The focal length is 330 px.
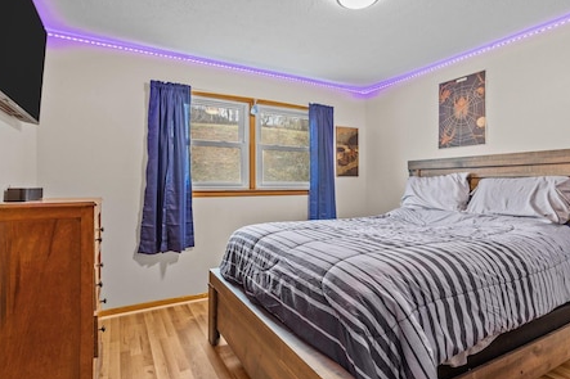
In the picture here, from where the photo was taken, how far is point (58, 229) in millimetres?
1505

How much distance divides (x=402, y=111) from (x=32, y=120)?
11.5 feet

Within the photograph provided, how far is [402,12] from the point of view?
2.33 metres

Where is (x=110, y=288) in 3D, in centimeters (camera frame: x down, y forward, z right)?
(86, 297, -152)

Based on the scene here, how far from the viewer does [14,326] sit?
1.44 metres

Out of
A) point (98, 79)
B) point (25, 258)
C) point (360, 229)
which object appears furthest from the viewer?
point (98, 79)

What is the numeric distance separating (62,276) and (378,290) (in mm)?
1370

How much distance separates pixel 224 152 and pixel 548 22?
3075mm

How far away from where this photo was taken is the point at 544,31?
251 centimetres

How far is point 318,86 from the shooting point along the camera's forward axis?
4026 mm

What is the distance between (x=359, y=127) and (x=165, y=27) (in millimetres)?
2668

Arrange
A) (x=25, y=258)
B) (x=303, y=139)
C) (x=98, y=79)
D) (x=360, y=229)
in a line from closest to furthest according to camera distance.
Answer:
(x=25, y=258), (x=360, y=229), (x=98, y=79), (x=303, y=139)

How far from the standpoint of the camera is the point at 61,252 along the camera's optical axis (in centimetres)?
151

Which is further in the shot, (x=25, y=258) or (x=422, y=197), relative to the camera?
(x=422, y=197)

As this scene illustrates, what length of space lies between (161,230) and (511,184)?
3.00m

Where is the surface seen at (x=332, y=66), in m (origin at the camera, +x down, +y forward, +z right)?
(-1.34, 3.48, 0.52)

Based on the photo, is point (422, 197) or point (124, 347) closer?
point (124, 347)

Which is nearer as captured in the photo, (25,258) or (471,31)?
(25,258)

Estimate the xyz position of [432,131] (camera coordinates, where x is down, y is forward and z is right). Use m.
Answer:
(-0.63, 3.47, 1.61)

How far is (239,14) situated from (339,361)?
2329 mm

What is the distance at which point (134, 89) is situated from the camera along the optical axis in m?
3.05

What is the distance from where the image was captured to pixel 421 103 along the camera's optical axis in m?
3.59

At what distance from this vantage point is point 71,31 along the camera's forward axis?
2740 mm
